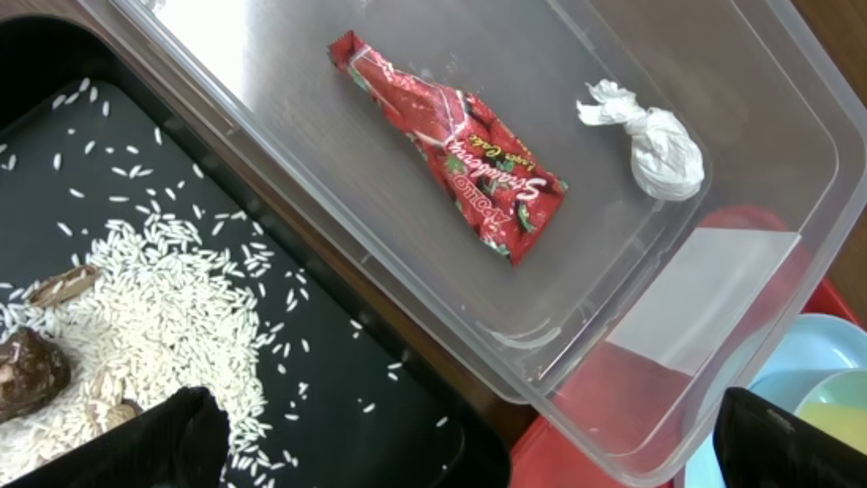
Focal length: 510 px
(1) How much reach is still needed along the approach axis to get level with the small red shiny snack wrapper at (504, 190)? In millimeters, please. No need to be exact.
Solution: around 172 mm
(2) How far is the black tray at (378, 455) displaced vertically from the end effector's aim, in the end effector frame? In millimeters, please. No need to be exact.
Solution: 134 mm down
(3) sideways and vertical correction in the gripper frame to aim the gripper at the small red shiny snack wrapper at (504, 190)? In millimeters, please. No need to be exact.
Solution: 17 mm to the right; 23 mm down
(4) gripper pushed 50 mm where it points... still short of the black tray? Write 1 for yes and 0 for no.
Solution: 1
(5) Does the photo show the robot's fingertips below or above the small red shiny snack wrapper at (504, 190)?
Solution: below
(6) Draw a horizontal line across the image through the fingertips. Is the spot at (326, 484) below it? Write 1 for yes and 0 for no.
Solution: 1
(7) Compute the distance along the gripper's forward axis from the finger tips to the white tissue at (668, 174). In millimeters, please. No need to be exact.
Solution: around 185 mm
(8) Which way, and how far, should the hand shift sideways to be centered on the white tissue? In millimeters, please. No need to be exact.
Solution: 104 mm to the right
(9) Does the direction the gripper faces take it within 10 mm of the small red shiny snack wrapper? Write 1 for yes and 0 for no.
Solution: 0
